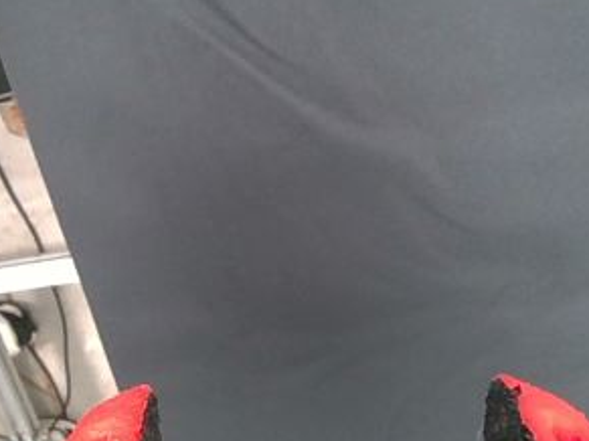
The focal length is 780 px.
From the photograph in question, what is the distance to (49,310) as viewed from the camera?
1.36m

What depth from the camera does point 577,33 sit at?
0.23m

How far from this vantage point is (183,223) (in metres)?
0.27

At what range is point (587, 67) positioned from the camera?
0.761 feet

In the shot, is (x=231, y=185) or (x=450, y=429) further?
(x=450, y=429)

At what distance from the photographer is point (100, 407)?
0.09 m

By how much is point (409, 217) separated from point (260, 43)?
7.4 centimetres

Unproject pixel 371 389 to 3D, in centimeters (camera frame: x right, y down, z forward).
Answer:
(2.8, 6.1, 28.6)

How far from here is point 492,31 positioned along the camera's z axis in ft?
0.75

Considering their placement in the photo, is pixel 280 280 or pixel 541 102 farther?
pixel 280 280

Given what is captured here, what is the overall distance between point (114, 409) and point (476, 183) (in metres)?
0.18

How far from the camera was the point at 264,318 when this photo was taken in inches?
10.94

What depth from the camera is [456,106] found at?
0.788 ft

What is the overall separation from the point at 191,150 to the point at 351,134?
0.171 ft

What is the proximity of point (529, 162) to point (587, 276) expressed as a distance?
4.5cm

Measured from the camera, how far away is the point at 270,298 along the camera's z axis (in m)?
0.27

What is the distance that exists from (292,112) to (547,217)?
0.287 feet

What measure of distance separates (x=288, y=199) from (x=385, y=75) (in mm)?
51

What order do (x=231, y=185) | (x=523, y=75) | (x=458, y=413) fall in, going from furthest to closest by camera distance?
1. (x=458, y=413)
2. (x=231, y=185)
3. (x=523, y=75)

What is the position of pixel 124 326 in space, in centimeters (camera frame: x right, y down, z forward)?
(-6.3, 3.9, 28.6)

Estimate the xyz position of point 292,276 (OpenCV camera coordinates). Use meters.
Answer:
(-0.001, 0.019, 0.270)

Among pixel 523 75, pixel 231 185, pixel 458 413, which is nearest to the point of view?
pixel 523 75

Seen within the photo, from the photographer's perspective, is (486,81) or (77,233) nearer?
(486,81)
